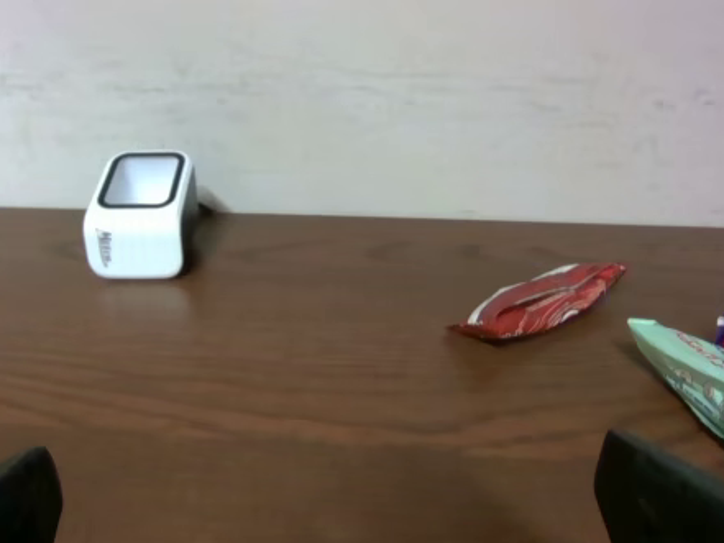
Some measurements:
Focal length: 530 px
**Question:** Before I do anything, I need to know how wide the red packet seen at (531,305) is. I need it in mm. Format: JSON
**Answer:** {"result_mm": 40}

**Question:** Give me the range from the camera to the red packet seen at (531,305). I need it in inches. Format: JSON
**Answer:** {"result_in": 15.9}

